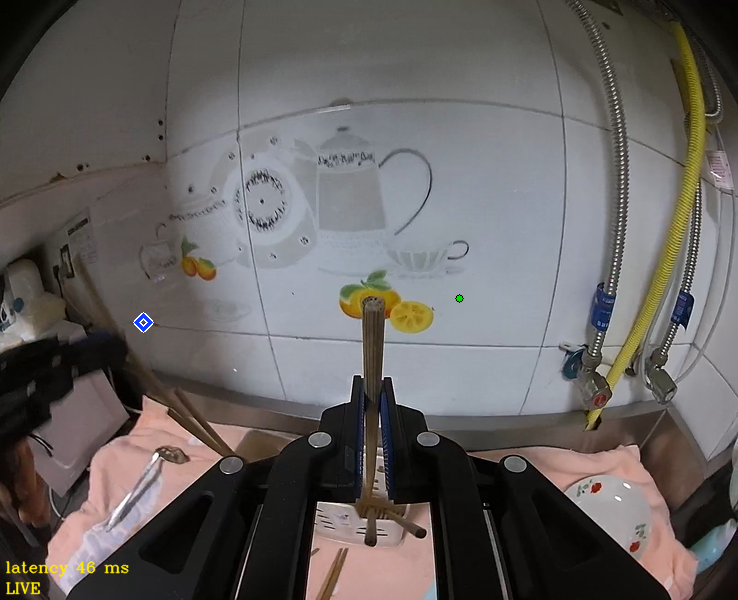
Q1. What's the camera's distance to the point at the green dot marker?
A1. around 27.5 cm

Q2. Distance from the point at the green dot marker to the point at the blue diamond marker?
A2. around 51.0 cm

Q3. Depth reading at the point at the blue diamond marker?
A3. around 39.4 cm

